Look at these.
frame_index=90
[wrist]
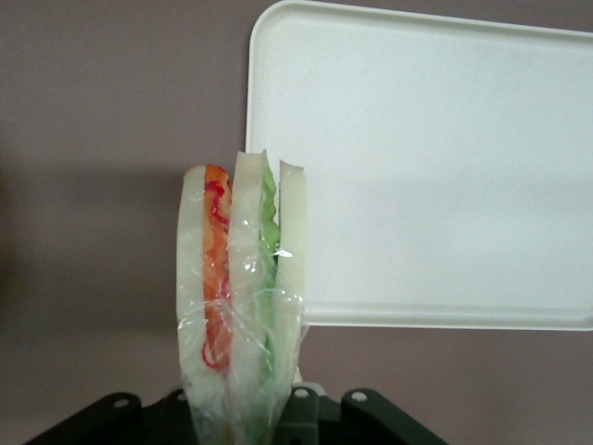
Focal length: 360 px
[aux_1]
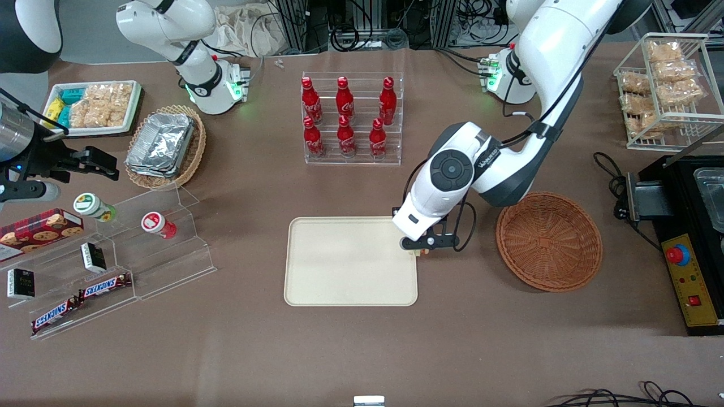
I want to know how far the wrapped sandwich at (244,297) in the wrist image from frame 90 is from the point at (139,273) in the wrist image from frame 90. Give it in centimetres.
23.0
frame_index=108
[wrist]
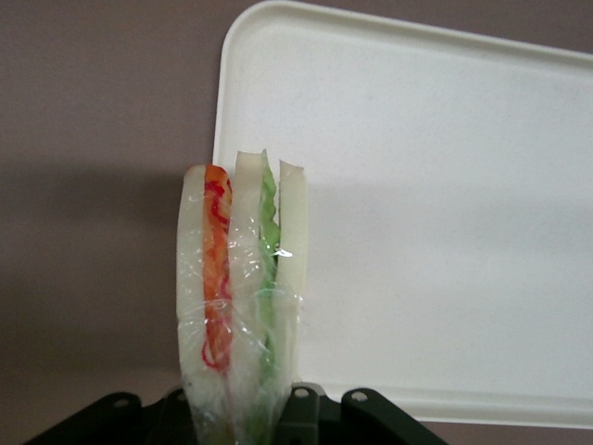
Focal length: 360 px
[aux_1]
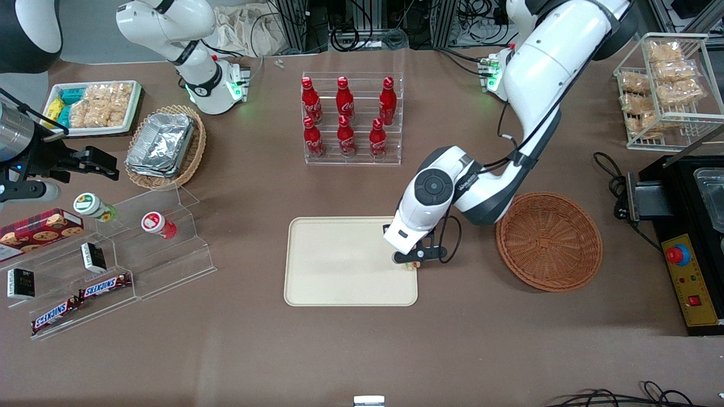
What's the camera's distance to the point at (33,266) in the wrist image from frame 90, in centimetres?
31.2
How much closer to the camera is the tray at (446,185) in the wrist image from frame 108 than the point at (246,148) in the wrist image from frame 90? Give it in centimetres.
5.2
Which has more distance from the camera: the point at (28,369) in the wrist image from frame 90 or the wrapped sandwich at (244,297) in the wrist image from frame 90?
point at (28,369) in the wrist image from frame 90
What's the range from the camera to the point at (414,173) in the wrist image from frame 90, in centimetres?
31.7
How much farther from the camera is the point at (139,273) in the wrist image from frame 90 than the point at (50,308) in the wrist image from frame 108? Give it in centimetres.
8.0
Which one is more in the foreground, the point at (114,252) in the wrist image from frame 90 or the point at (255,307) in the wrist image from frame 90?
point at (255,307) in the wrist image from frame 90
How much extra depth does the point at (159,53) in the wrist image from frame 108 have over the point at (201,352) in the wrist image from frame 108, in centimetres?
9.7
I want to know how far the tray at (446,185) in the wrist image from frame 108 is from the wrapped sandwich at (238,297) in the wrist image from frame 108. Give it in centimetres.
17.9
